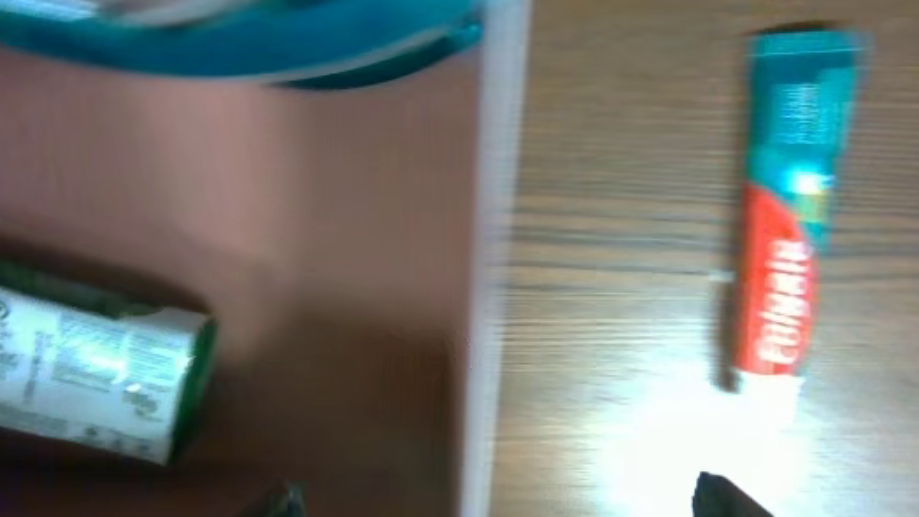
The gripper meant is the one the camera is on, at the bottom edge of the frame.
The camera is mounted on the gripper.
how to center the jaws on the toothpaste tube at (805, 60)? left or right, up or down, how much
Round it.
Answer: Right by 11 centimeters, up by 7 centimeters.
Looking down the gripper's axis, how far ahead of the tips is the toothpaste tube at (805, 60)? Round it.
Answer: 14 centimeters.
